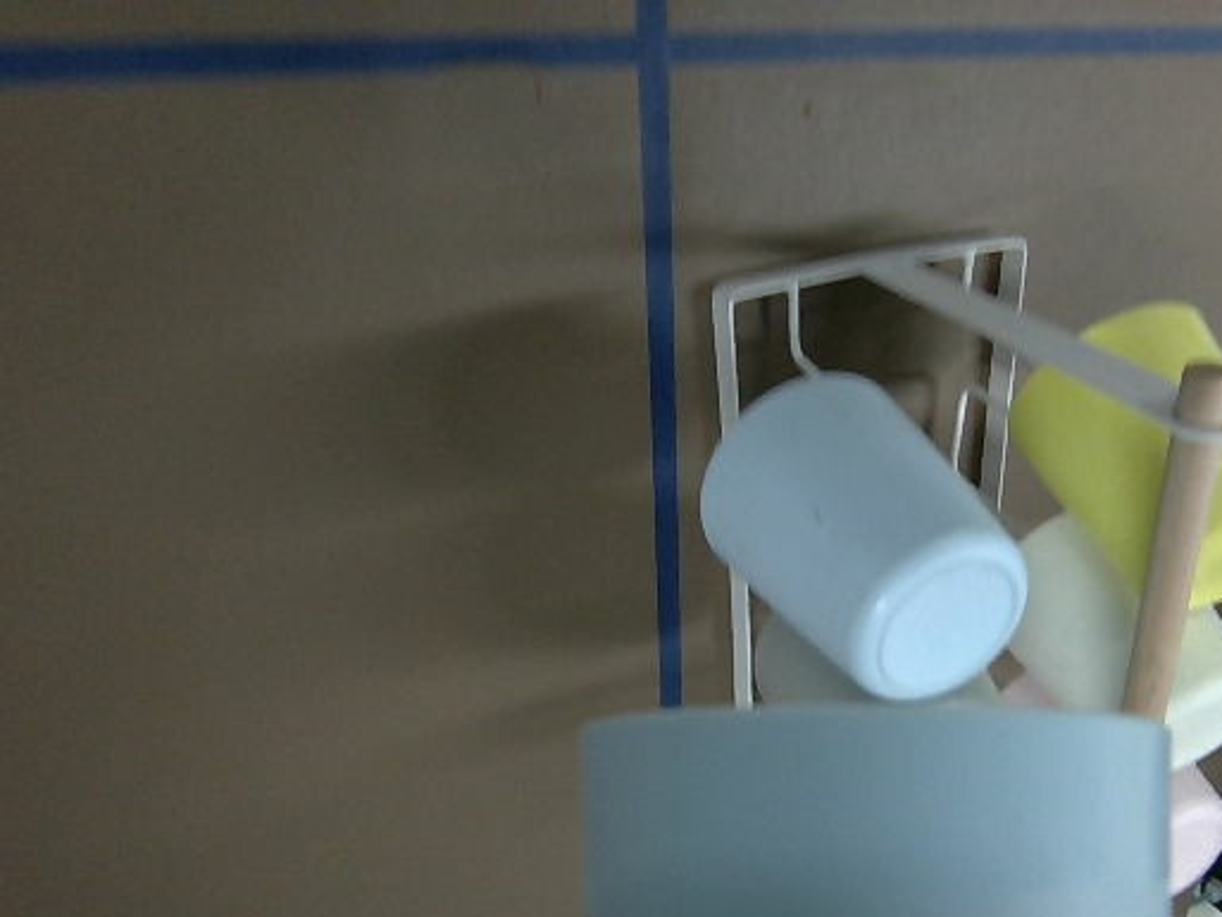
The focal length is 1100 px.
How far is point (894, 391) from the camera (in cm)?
45.3
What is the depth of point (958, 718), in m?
0.105
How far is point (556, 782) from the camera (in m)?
0.468
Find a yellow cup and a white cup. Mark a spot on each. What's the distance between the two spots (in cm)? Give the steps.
Yellow cup: at (1092, 451), depth ≈ 35.8 cm
White cup: at (834, 506), depth ≈ 31.0 cm
Gap across the image ≈ 8.9 cm
Depth gap = 35.8 - 31.0 = 4.8 cm
Distance = sqrt(gap across the image^2 + depth gap^2) = sqrt(8.9^2 + 4.8^2) = 10.1 cm
